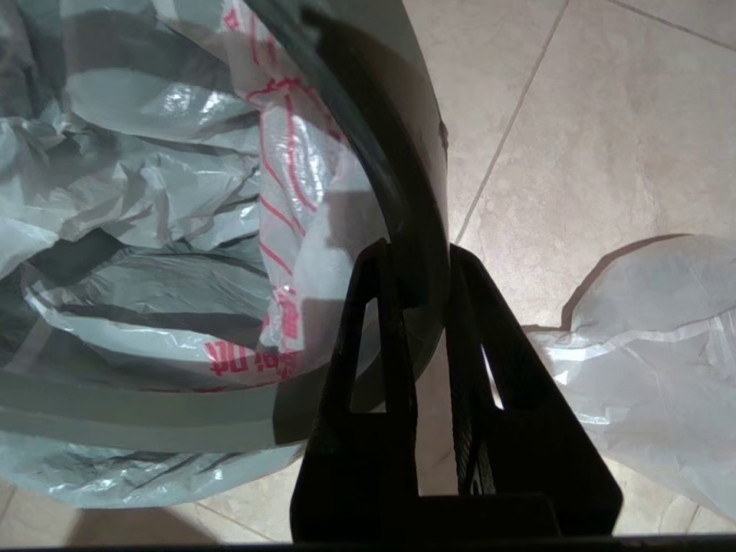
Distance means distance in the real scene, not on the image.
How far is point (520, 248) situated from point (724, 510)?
24.9cm

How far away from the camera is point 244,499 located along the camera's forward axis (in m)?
0.483

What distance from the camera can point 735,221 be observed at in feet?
1.434

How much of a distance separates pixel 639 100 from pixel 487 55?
150mm

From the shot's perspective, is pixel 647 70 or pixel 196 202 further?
pixel 647 70

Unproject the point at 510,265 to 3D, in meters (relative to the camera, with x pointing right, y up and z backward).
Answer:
(0.134, 0.010, -0.458)

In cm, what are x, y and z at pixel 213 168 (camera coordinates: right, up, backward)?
(-8.5, 5.9, -27.2)

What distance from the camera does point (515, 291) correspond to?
456 mm

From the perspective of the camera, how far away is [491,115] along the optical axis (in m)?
0.465

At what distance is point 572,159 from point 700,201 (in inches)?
4.82

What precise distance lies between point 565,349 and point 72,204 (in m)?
0.358

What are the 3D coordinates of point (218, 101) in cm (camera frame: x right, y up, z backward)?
(-7.4, 8.6, -24.3)

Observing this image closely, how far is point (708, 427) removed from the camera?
31.1cm

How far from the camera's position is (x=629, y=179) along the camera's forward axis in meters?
0.449

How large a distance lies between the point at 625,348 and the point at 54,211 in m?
0.380

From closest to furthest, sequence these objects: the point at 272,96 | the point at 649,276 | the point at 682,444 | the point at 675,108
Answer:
the point at 272,96 < the point at 682,444 < the point at 649,276 < the point at 675,108

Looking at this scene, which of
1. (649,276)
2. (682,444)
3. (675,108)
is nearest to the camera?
(682,444)

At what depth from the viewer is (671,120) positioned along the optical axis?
44.7cm

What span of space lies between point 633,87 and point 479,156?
0.519ft

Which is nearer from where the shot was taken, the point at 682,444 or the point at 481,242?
the point at 682,444

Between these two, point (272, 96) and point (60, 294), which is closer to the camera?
point (272, 96)

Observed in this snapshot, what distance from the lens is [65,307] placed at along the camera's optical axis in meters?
0.258

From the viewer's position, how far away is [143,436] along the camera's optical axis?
175 millimetres
